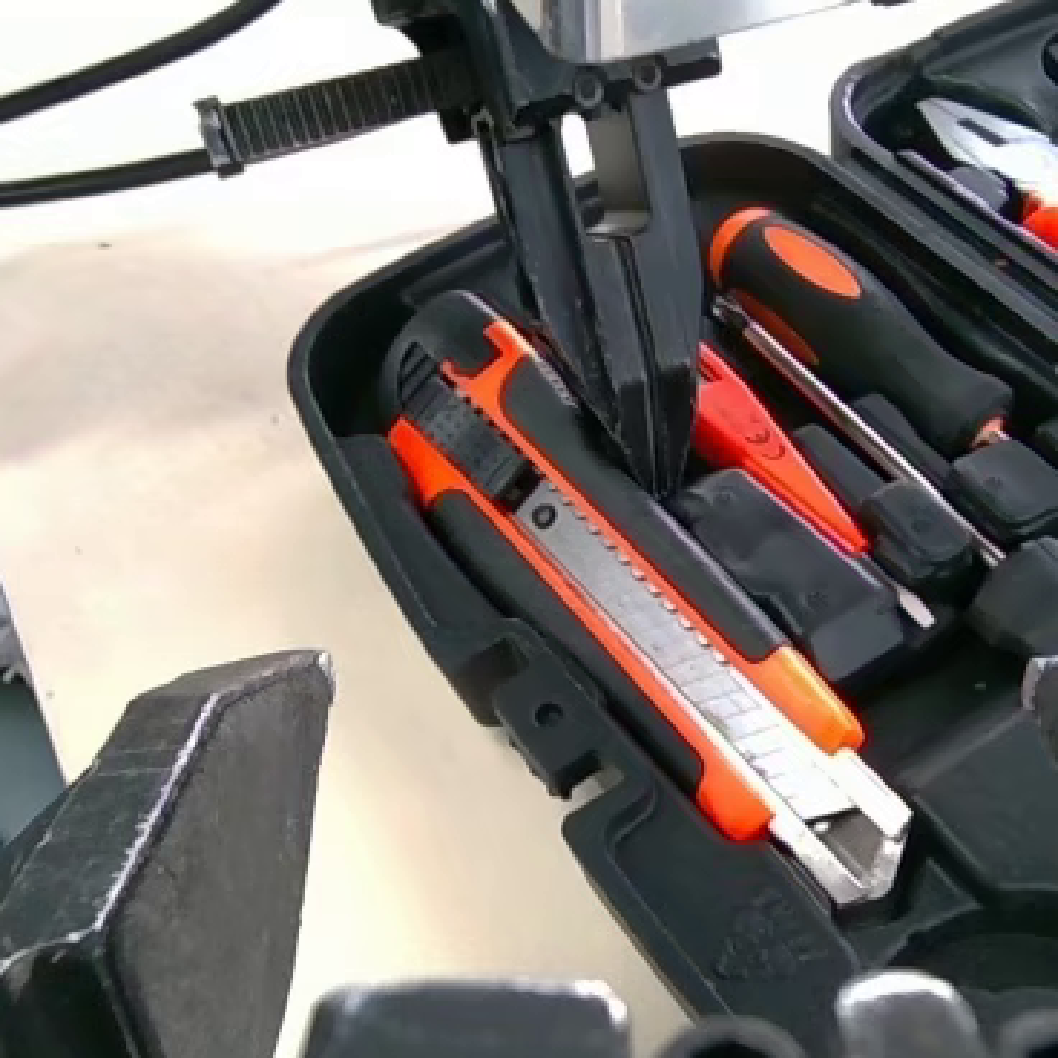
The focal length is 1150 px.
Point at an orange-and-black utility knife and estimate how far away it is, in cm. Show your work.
Pixel: (547, 524)
Endpoints: (581, 665), (707, 555)
Span in pixels = sqrt((707 - 581)^2 + (665 - 555)^2) = 167 px
Physical span ≈ 2.9 cm
Distance from the camera = focal length * physical span / span in pixels = 1150 * 2.9 / 167 = 20.0 cm
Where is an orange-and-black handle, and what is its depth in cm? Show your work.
Pixel: (829, 309)
Endpoints: (821, 372), (888, 292)
Span in pixels = sqrt((888 - 821)^2 + (372 - 292)^2) = 104 px
Physical span ≈ 2.1 cm
Distance from the camera = focal length * physical span / span in pixels = 1150 * 2.1 / 104 = 23.2 cm
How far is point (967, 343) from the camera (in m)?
0.227
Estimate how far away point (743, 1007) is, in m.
0.162
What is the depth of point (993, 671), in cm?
19.6
